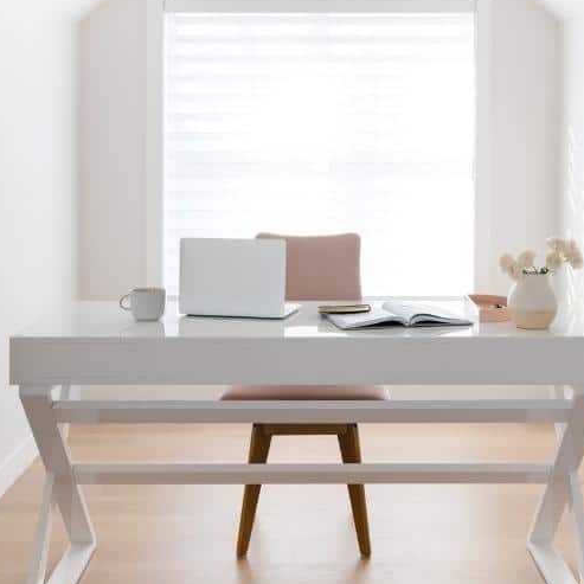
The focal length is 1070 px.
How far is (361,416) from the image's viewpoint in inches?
111

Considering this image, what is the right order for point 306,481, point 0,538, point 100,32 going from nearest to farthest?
point 306,481 → point 0,538 → point 100,32

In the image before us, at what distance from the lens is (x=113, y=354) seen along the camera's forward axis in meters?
2.54

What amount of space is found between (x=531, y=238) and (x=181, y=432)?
6.37 ft

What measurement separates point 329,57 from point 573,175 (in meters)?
1.32

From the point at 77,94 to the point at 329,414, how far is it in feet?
9.61

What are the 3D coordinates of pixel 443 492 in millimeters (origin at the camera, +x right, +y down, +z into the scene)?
(557, 735, 3909)

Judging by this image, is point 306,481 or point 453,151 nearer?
point 306,481

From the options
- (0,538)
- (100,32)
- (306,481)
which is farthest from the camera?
(100,32)

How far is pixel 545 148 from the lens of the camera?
520cm

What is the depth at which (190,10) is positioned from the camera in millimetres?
5172

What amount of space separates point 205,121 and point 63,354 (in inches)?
115

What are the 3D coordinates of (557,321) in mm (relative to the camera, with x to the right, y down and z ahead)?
(702, 78, 2813)

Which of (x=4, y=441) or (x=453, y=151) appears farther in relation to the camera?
(x=453, y=151)

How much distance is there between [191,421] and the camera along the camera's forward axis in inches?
110

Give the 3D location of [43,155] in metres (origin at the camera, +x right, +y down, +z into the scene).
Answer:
(-1.05, -0.58, 4.54)

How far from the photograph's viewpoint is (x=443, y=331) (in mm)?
2642

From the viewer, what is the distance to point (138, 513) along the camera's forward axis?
368 cm

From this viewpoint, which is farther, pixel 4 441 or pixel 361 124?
pixel 361 124

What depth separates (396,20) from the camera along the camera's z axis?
5212mm

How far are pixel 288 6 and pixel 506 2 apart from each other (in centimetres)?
105

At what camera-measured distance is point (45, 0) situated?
173 inches

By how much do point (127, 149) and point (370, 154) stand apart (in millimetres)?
1192
